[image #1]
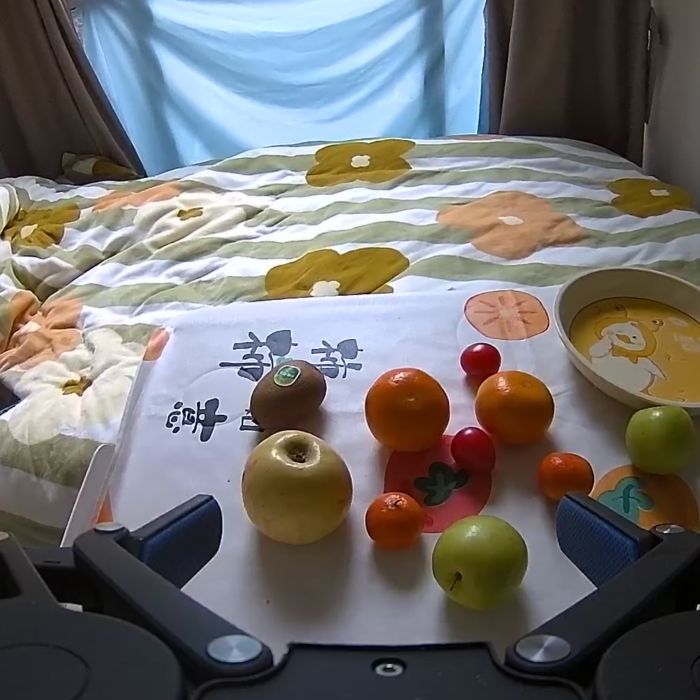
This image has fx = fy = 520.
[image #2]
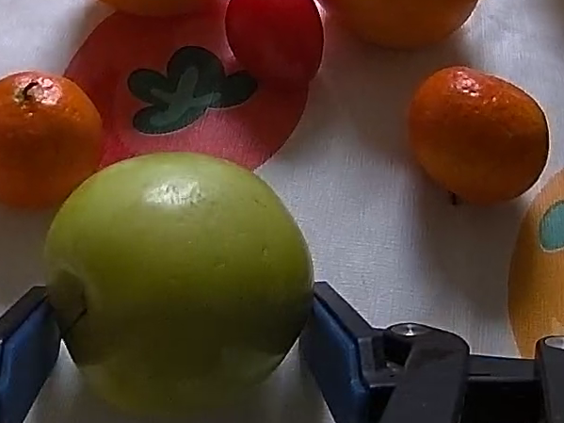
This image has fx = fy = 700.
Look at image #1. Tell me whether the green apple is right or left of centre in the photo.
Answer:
right
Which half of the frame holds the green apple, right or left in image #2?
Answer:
left
